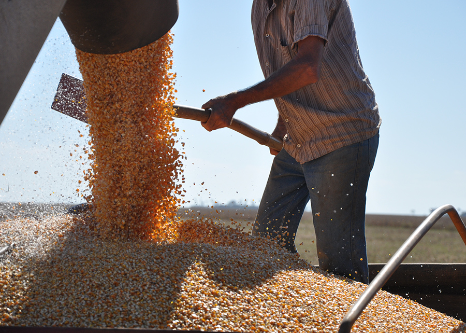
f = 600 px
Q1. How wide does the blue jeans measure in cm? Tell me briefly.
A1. 35 cm or so.

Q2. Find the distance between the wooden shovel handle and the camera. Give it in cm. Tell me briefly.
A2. 199 cm, roughly.

